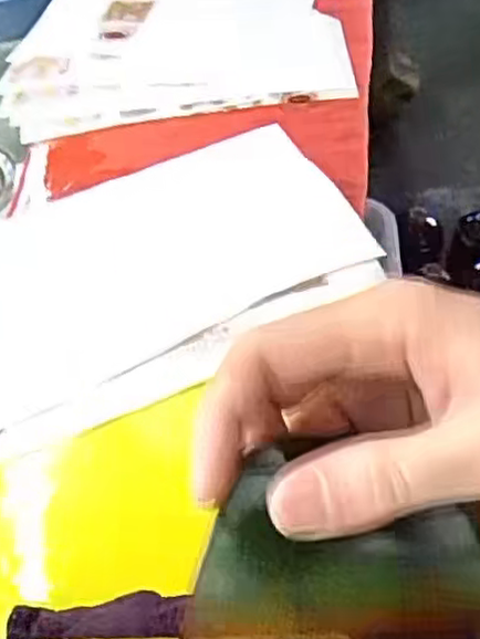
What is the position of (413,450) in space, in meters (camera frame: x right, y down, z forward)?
(0.045, 0.034, 0.194)

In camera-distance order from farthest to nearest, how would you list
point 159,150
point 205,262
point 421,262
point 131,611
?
point 421,262, point 159,150, point 205,262, point 131,611

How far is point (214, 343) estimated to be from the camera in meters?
0.373

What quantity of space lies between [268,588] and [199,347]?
0.188 meters

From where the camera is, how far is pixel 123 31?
0.564m

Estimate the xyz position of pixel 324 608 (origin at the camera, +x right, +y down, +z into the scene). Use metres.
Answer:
(0.023, 0.078, 0.197)

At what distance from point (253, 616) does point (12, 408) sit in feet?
0.672

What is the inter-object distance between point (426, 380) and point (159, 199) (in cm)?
28.2

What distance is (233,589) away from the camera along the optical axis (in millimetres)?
193

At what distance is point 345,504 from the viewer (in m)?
0.194

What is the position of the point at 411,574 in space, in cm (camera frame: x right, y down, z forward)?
(4.7, 7.0, 20.3)

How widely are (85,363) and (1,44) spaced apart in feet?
1.427

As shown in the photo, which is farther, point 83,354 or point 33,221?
point 33,221

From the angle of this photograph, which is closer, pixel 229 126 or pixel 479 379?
pixel 479 379

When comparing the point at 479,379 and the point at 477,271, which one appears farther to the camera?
the point at 477,271

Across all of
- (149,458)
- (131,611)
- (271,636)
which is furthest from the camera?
(149,458)

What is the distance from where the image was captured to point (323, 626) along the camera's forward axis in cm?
19.5

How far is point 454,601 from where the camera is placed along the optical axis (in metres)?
0.202

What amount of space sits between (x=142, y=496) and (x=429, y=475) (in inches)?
6.44

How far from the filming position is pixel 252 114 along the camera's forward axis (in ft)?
1.622

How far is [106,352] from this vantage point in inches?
14.71

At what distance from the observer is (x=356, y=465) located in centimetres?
19.4

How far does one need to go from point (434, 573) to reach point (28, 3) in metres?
0.616
